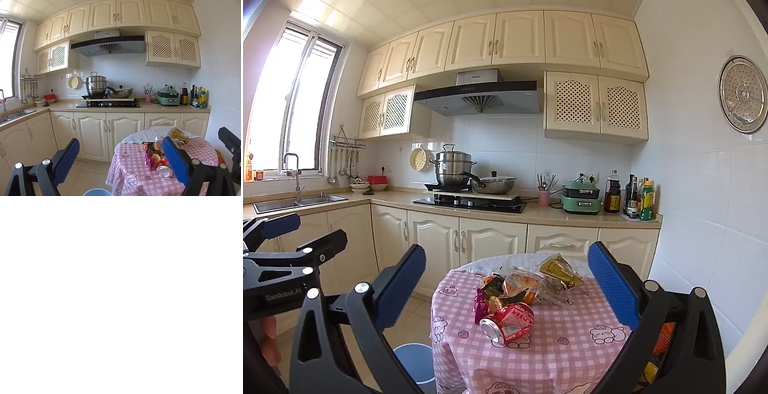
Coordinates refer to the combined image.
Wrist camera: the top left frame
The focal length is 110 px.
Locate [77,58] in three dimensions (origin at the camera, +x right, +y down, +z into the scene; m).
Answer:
(-0.719, -0.677, 1.692)

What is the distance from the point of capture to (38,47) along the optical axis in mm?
1375

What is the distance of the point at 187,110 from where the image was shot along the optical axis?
104.1cm

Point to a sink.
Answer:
[5,119]

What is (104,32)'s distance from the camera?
124.9 cm

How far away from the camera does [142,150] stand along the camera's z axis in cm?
52.5

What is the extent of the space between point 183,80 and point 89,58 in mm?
1555

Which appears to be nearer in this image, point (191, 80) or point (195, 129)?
point (195, 129)

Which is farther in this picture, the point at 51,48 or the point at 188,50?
the point at 51,48

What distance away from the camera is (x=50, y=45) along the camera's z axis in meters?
1.410

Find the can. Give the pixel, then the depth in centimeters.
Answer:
(164, 170), 31.4 centimeters

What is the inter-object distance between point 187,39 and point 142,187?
1.664m

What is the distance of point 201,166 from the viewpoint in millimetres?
59

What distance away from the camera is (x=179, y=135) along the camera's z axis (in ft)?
1.667

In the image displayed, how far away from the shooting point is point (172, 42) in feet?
3.959

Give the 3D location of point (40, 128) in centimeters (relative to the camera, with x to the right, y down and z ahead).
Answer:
(-99.5, 35.1, 107.0)

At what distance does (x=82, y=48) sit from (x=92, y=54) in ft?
1.198

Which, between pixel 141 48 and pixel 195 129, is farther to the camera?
pixel 141 48

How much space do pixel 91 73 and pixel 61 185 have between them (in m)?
1.413
